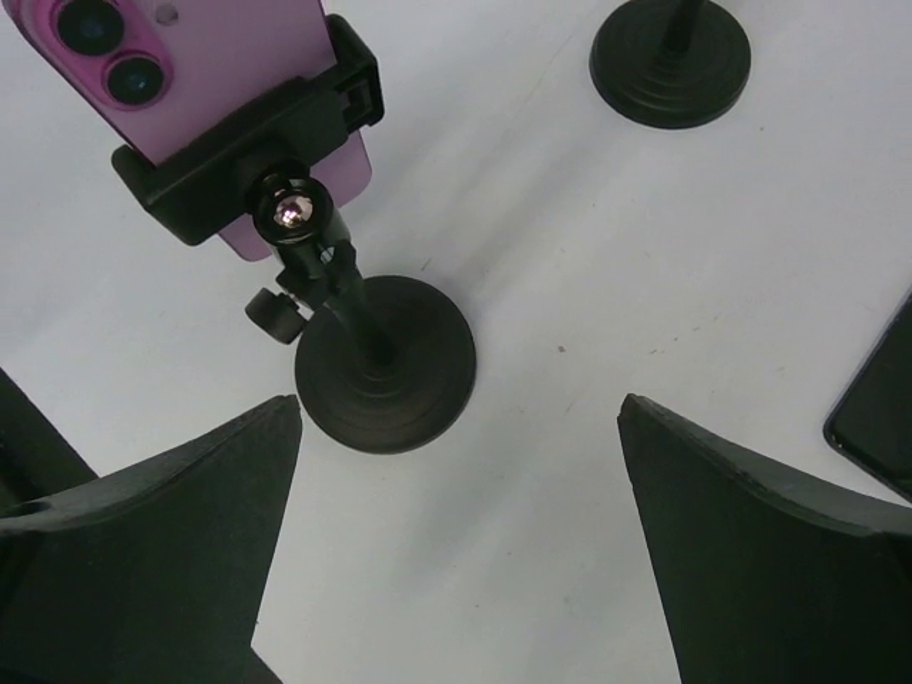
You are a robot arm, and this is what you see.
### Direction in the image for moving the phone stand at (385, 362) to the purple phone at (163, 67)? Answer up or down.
up

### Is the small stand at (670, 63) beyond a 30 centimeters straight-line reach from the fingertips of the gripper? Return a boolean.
true

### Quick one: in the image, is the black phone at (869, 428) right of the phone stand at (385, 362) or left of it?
right

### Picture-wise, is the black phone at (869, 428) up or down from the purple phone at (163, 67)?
down

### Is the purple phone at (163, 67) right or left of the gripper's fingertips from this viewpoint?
left

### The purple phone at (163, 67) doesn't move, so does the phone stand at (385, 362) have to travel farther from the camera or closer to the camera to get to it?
closer

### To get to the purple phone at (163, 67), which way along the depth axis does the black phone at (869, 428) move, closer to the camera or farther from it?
closer

